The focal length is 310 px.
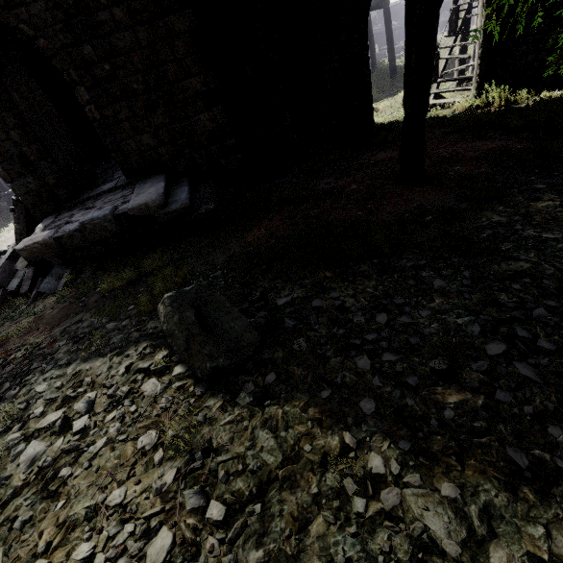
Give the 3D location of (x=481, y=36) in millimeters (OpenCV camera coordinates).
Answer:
(6285, -7690, 9649)

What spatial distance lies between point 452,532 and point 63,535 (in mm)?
2818

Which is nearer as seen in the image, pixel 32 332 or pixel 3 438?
pixel 3 438

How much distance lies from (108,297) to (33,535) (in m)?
3.96

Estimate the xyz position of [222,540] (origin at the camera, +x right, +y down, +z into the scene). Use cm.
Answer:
(-40, 177, 209)

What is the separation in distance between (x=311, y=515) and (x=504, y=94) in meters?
12.6

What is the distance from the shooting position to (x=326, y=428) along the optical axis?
2.59m

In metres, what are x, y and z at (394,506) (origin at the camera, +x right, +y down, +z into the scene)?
(0.75, 1.50, 2.03)

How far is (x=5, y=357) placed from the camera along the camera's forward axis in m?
4.88

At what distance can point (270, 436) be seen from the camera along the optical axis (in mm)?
2647

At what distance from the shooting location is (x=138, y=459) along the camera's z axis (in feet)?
9.09

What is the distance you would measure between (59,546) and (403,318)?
141 inches

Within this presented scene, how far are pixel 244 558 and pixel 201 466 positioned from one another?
2.44 feet

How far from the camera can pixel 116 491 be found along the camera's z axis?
255 centimetres

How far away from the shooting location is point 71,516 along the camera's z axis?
249 cm

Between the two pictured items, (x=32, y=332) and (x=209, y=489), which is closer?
(x=209, y=489)

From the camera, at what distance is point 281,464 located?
2.43 metres

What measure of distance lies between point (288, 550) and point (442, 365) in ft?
6.27

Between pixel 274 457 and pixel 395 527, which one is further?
pixel 274 457

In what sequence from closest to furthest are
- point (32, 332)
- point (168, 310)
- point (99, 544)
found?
point (99, 544)
point (168, 310)
point (32, 332)

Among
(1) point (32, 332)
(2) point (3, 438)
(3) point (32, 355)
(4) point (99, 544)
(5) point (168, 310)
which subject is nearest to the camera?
(4) point (99, 544)

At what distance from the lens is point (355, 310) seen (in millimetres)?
3695

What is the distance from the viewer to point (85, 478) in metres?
2.75
